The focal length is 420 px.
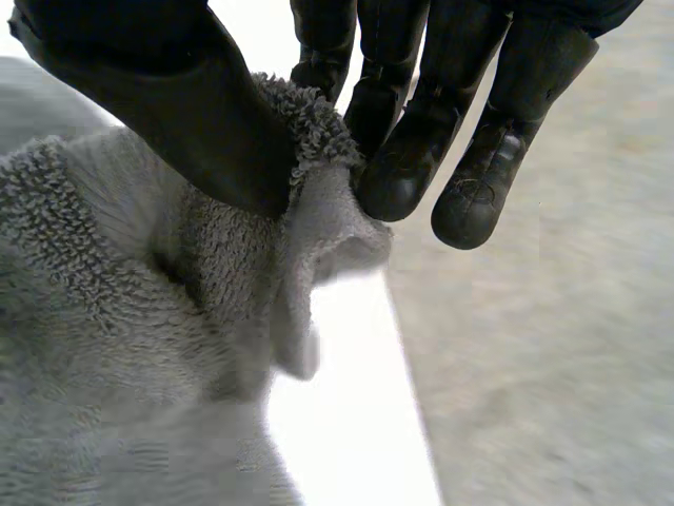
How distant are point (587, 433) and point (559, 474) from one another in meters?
0.058

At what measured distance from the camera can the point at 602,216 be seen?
1.844 feet

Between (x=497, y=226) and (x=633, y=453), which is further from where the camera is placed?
(x=497, y=226)

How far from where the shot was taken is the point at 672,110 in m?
0.571

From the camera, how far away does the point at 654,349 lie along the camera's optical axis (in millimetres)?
482

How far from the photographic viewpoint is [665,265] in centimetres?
50.8

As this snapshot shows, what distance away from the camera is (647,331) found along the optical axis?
492mm

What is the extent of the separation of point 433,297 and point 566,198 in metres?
0.238

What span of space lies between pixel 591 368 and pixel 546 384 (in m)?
0.056

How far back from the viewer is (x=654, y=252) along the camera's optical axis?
0.518 m

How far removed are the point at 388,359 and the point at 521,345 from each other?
179mm

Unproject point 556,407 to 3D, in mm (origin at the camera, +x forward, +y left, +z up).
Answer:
(506, -275, -194)

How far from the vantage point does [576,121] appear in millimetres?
631

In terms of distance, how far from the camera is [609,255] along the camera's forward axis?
1.775ft

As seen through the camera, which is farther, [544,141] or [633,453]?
[544,141]

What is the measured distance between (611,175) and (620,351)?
0.803 feet

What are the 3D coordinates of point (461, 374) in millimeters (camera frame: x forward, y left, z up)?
(573, -178, -173)

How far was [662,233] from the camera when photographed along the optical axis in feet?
1.711

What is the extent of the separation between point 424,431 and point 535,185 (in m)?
0.395

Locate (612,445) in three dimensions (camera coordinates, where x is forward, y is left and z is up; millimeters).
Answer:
(468, -318, -223)
